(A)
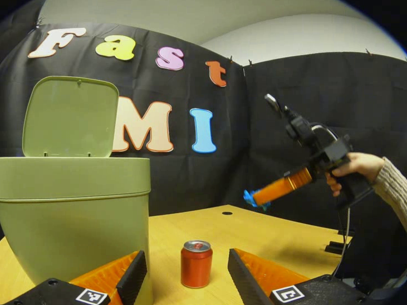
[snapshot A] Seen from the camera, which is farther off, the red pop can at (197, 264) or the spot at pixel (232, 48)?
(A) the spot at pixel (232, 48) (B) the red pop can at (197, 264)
A
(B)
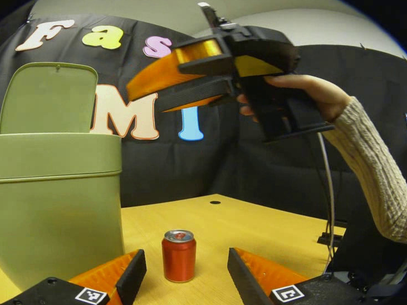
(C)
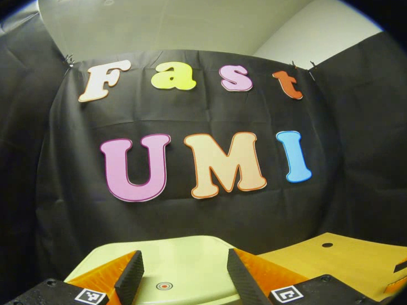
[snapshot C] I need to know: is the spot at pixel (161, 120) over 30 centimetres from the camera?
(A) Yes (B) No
A
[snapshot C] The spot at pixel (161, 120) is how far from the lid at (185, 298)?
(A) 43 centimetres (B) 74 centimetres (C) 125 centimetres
B
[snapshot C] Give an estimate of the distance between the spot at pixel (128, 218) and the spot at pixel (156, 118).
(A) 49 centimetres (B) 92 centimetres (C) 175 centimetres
A
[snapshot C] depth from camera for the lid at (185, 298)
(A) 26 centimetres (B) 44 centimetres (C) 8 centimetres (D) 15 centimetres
C
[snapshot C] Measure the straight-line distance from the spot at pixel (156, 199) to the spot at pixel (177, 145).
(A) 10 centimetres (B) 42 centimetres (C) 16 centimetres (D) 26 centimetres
D
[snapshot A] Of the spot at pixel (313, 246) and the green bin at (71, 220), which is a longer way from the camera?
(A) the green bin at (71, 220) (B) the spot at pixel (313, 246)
B
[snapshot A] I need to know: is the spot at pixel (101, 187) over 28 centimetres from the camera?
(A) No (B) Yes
A
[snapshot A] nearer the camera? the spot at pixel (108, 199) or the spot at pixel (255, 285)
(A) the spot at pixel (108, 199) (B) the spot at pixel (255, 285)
B
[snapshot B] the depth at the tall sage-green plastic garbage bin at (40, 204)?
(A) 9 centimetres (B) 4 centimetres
A
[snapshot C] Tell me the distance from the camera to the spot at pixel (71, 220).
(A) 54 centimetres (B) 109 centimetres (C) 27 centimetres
A
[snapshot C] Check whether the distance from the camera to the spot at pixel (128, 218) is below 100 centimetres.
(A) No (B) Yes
B
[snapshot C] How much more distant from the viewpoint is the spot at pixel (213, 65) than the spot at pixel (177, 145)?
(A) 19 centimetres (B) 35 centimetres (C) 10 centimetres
A
